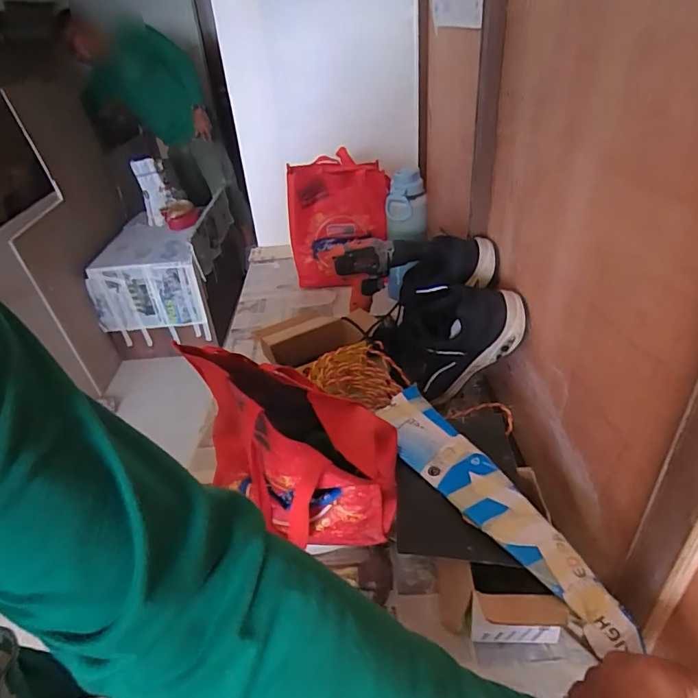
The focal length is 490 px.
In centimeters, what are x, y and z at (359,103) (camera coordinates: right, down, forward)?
(3.3, -75.5, 150.0)

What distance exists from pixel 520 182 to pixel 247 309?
0.684 metres

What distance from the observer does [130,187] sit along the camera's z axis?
2470 mm

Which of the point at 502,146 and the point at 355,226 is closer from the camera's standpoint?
the point at 502,146

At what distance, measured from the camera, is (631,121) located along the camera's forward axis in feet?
1.309

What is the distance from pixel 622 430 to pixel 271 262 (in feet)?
3.418

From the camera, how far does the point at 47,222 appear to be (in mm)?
1878

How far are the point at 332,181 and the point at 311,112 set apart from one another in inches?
24.05

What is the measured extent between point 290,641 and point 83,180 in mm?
2115

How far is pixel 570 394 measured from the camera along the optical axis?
54.7cm

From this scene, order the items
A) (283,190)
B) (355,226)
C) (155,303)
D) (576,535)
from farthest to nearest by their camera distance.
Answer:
1. (155,303)
2. (283,190)
3. (355,226)
4. (576,535)

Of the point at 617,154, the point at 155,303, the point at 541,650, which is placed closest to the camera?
the point at 617,154

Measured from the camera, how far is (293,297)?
3.810 ft

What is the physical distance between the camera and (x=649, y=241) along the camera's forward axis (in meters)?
0.389

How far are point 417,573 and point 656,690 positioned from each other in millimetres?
308

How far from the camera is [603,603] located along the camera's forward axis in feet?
1.408

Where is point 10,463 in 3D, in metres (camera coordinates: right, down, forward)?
(-0.133, 0.045, 0.192)

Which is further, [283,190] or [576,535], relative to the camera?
[283,190]

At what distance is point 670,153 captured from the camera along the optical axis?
0.355 metres

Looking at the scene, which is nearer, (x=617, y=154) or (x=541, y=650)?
(x=617, y=154)

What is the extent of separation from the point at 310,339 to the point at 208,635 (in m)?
0.629

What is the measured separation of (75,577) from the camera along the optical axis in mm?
204

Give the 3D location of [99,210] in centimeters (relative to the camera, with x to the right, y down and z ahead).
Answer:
(-100.0, -55.7, 196.0)
